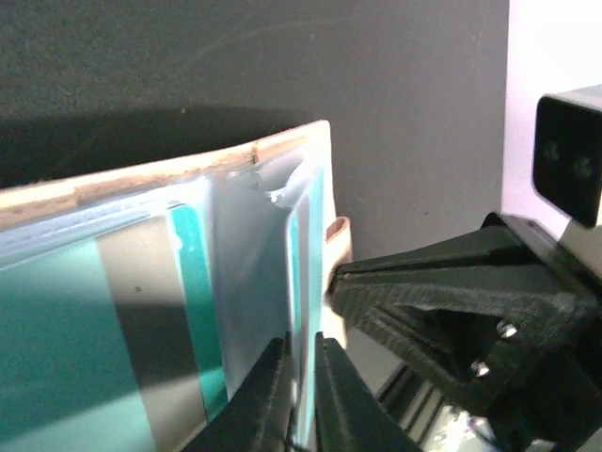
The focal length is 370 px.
the point at (363, 32) z-depth = 18 cm
farther from lens, the point at (163, 251) or the point at (542, 391) = the point at (542, 391)
farther item, the point at (558, 345) vs the point at (58, 365) = the point at (558, 345)
the point at (480, 325) range from camera = 14 cm
the point at (530, 333) depth from viewpoint = 13 cm
Distance (the point at (542, 391), the point at (363, 32)) = 17 cm
